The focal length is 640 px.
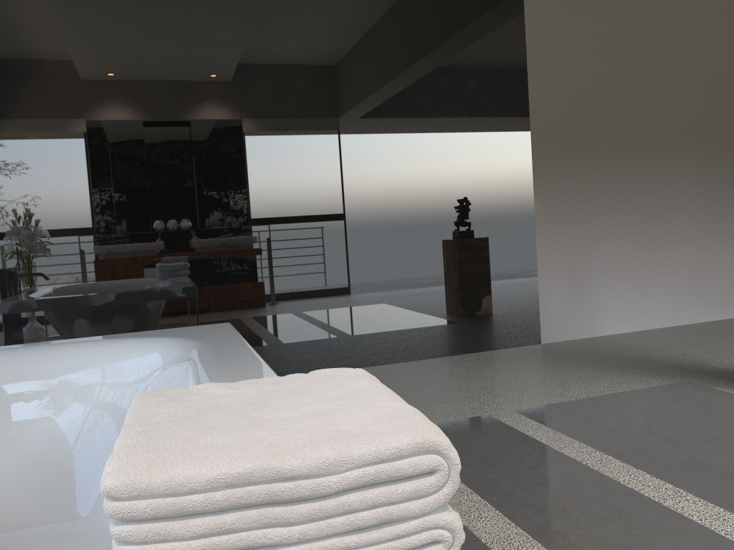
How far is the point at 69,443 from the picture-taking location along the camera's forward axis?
2.00 m

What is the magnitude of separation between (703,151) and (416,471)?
476cm

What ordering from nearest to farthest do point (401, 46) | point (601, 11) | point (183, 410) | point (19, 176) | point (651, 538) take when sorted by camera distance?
1. point (183, 410)
2. point (651, 538)
3. point (19, 176)
4. point (401, 46)
5. point (601, 11)

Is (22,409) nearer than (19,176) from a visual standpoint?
Yes

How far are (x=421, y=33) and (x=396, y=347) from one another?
6.29 feet

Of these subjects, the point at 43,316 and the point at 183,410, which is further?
the point at 43,316

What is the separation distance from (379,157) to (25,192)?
1918 mm

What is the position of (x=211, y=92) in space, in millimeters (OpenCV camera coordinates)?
(-856, -970, 3489)

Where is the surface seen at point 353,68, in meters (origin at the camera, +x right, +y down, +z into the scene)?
(-0.08, -1.18, 3.73)

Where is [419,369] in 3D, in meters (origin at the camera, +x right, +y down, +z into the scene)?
(0.30, 0.58, 3.66)

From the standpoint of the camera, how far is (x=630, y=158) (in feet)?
14.3

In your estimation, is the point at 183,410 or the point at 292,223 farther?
the point at 292,223

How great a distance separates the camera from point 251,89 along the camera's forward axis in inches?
140

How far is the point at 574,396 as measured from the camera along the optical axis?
290 cm

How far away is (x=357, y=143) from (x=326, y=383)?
3.12 m

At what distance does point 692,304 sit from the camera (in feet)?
15.0

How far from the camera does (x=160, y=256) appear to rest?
11.3 feet

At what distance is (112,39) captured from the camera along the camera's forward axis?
3326mm

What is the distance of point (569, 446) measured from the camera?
89.3 inches

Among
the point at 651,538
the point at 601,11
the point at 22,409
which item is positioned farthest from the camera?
the point at 601,11

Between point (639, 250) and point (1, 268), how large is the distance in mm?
3922

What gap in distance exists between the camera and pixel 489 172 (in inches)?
159

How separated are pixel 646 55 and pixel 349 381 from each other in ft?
14.5
